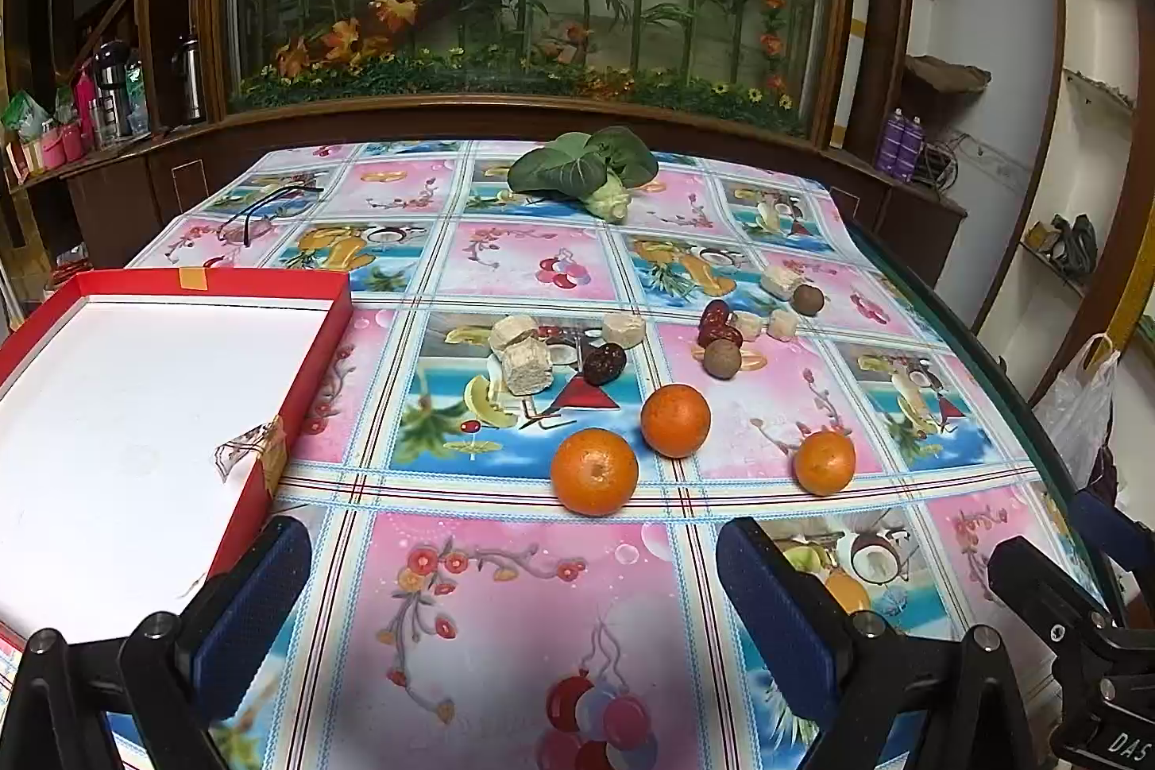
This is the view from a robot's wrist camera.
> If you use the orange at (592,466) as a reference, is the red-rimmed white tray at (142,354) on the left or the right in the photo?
left
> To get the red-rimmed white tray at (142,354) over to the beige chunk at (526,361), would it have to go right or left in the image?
right
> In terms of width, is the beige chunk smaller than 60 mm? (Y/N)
Y
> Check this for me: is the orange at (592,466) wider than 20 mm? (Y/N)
Y
